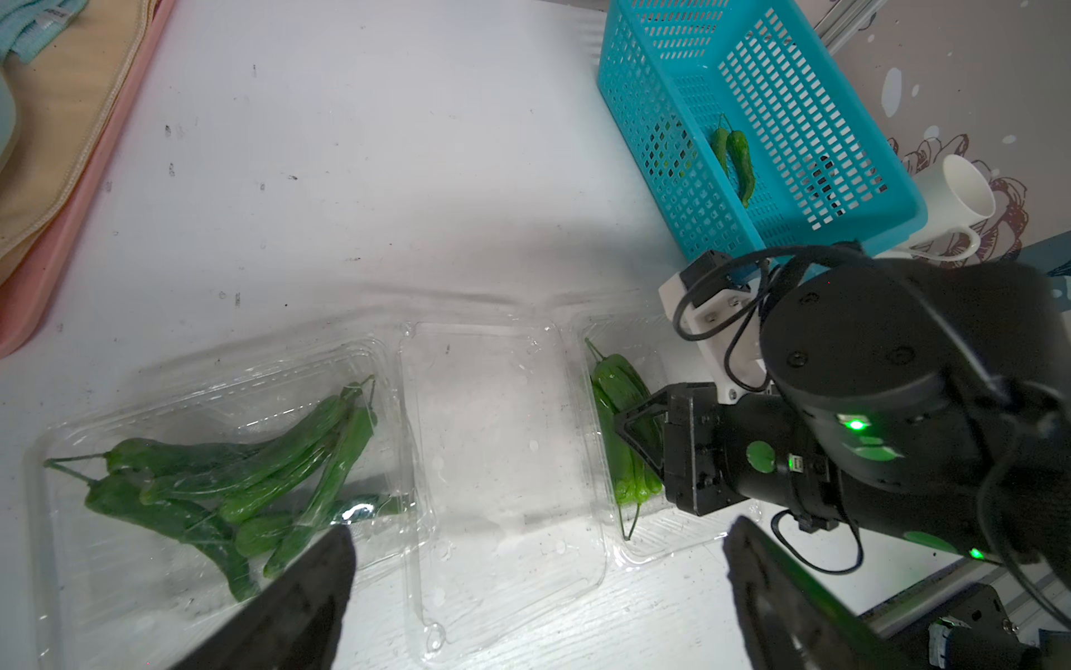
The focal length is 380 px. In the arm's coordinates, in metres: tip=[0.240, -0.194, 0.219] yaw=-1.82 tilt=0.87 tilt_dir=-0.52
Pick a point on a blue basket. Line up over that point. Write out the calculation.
Blue basket: pixel (655, 173)
Where the gripper would land: (449, 501)
Error right in the image ≈ 0.191 m
Error up in the image ≈ 0.303 m
Image right, in the arm's axes = (cos(yaw), sin(yaw)) = (cos(-1.82), sin(-1.82)) = (-0.247, -0.969)
Image up, in the arm's axes = (-sin(yaw), cos(yaw)) = (0.969, -0.247)
Move = error right × image right + error up × image up = 0.191 × (-0.247, -0.969) + 0.303 × (0.969, -0.247) = (0.246, -0.260) m
Goal = tip + move = (0.240, -0.194) + (0.246, -0.260) = (0.486, -0.454) m
Length of the move = √(0.246² + (-0.260)²) = 0.358 m
Lined up before the move (within 0.02 m)? 0.358 ≥ 0.02, so no
